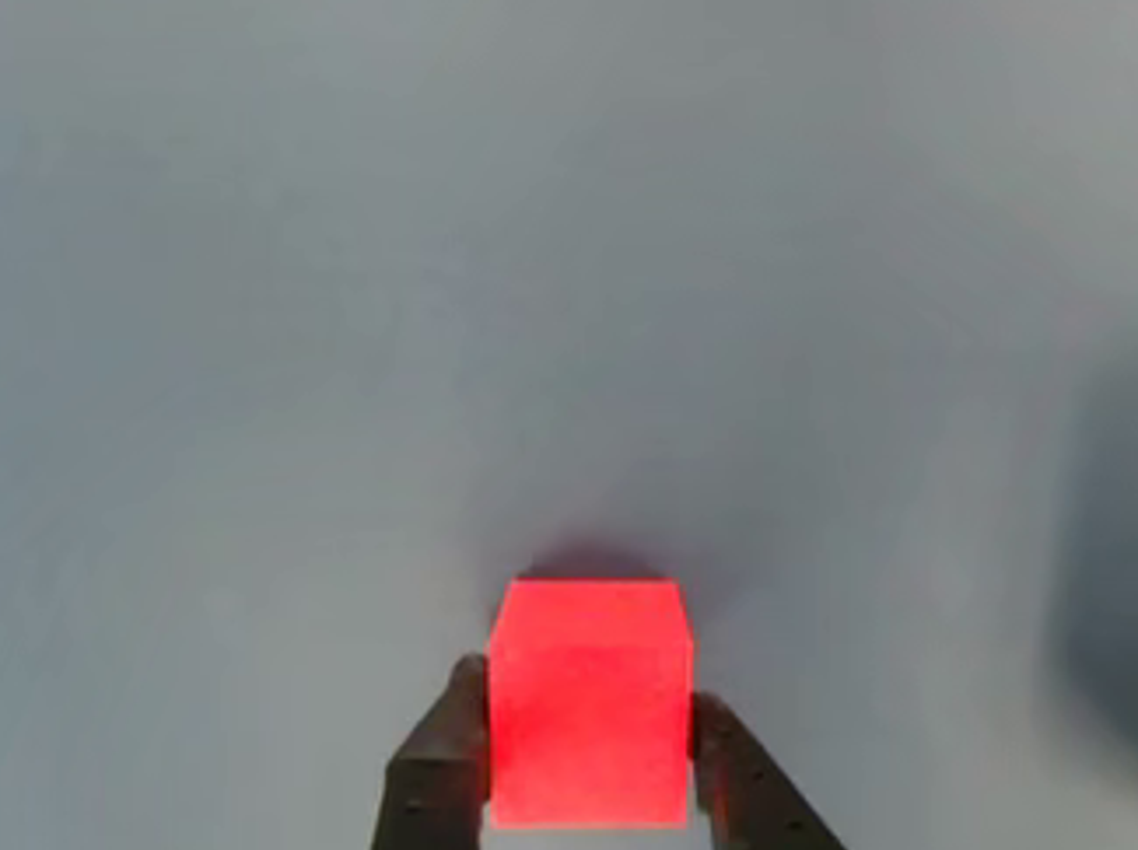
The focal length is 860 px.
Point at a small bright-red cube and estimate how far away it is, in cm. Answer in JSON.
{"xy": [586, 655], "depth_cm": 12.6}
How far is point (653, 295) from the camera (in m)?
0.137
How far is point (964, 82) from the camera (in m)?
0.129
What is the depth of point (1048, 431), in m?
0.138
